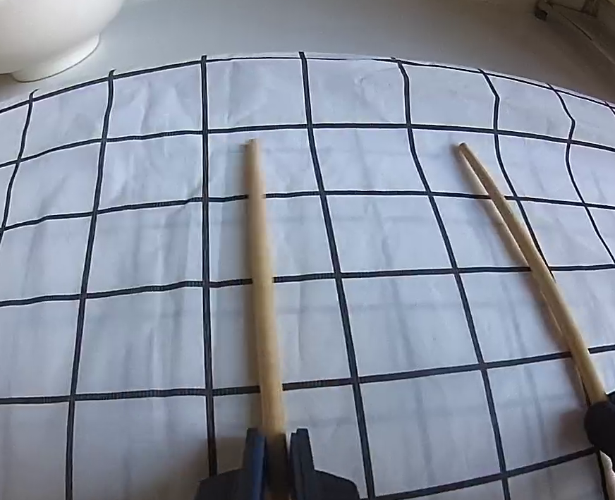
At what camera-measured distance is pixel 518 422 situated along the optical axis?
12.9 cm

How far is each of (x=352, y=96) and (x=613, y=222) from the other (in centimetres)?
15.2

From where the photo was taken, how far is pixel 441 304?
0.153m

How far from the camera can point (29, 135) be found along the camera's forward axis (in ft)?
0.592

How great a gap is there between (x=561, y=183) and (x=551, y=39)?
0.772 feet

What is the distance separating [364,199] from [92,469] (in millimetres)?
142

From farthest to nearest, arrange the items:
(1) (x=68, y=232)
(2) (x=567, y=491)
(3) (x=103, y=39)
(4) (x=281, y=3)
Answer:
(4) (x=281, y=3) > (3) (x=103, y=39) > (1) (x=68, y=232) > (2) (x=567, y=491)

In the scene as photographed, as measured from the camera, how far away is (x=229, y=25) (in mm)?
269

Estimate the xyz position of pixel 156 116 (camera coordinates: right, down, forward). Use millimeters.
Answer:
(-68, -65, 188)

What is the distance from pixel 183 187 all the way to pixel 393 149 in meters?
0.095

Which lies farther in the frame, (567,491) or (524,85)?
(524,85)

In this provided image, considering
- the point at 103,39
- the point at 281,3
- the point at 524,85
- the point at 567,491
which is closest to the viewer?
the point at 567,491

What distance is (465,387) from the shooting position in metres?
0.135

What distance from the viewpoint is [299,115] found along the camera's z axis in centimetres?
19.4

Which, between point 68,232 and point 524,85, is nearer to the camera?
point 68,232

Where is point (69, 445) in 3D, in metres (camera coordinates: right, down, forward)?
(-0.075, 0.059, 0.111)

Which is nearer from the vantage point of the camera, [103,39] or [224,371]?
[224,371]

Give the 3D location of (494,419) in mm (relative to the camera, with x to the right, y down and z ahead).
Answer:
(65, 55, 129)

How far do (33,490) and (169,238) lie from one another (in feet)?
0.338

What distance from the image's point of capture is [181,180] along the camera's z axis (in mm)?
175

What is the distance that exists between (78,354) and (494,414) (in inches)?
5.67

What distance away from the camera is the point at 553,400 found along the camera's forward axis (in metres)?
0.134

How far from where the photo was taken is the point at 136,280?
14.7 centimetres
